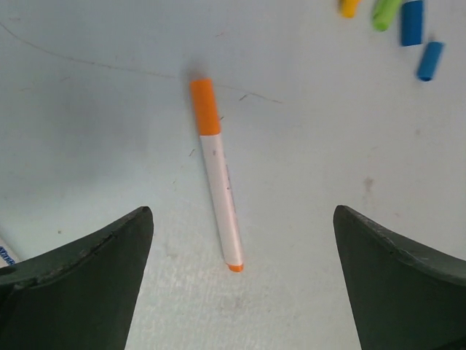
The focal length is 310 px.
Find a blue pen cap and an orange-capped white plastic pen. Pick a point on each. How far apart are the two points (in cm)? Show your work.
Blue pen cap: pixel (429, 63), depth ≈ 25.7 cm
Orange-capped white plastic pen: pixel (202, 87), depth ≈ 16.9 cm
Gap across the image ≈ 18.1 cm
Depth gap = 25.7 - 16.9 = 8.8 cm
Total distance = √(gap across the image² + depth gap²) = √(18.1² + 8.8²) = 20.1 cm
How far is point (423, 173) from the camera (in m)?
0.30
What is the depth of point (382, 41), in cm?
23.6
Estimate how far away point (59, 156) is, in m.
0.15
